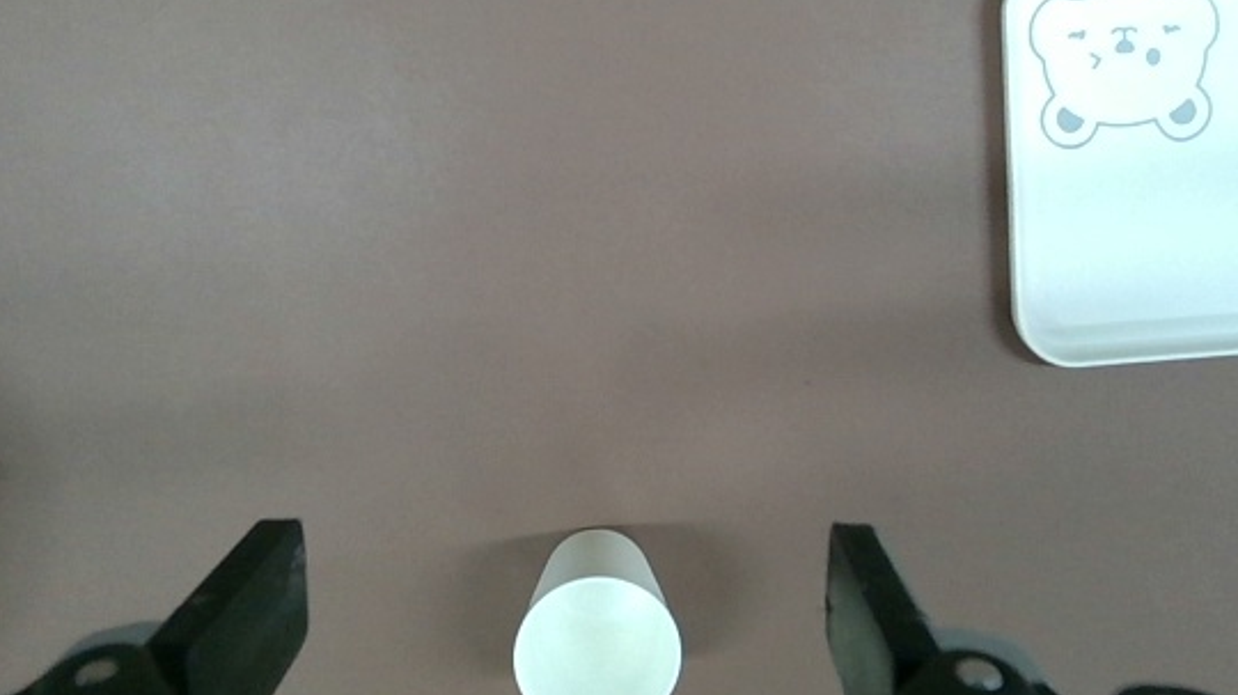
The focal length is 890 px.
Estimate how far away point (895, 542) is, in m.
0.490
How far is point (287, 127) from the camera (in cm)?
46.7
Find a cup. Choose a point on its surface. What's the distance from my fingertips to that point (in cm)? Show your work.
Where the fingertips would meet: at (565, 570), depth ≈ 16.4 cm
Cup: at (601, 638), depth ≈ 41.3 cm
Ahead = object depth - fingertip depth = 41.3 - 16.4 = 24.9 cm
Right of the fingertips ≈ 0.1 cm
Down from the fingertips ≈ 12.6 cm
Straight-line distance = √(ahead² + right² + down²) = √(24.9² + 0.1² + 12.6²) = 27.9 cm
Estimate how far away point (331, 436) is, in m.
0.480
